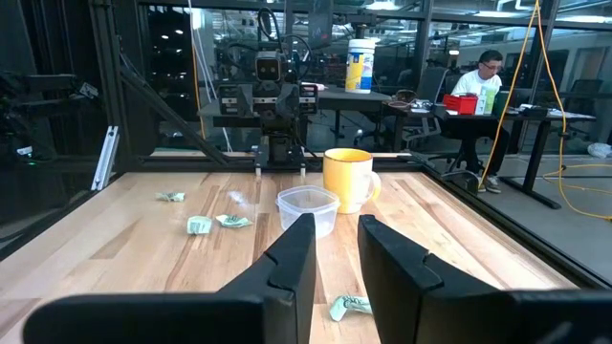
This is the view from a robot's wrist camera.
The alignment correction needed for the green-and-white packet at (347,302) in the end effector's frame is 0.03 m right and 0.20 m down.
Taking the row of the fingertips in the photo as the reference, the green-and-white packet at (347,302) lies below it.
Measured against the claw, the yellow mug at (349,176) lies right.
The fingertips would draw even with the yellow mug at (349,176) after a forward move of 0.39 m.
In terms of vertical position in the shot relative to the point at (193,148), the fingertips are further down.
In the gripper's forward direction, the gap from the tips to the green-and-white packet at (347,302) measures 0.17 m.
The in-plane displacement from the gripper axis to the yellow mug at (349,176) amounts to 0.05 m right and 0.13 m down.
